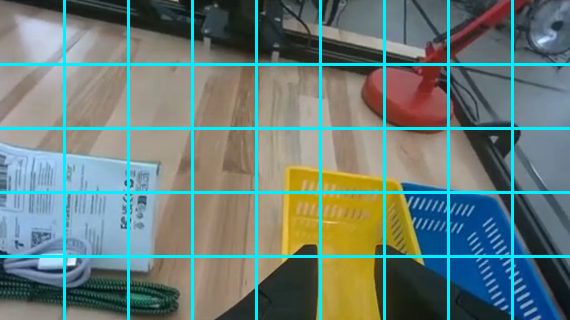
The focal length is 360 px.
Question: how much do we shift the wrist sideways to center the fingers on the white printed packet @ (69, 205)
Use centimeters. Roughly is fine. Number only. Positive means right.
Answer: -19

